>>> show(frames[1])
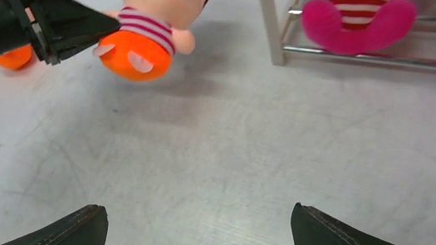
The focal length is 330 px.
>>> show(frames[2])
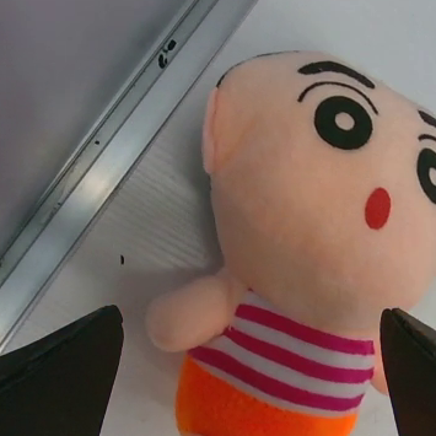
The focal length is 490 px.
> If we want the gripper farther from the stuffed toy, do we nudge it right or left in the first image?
left
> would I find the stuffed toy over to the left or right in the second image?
right
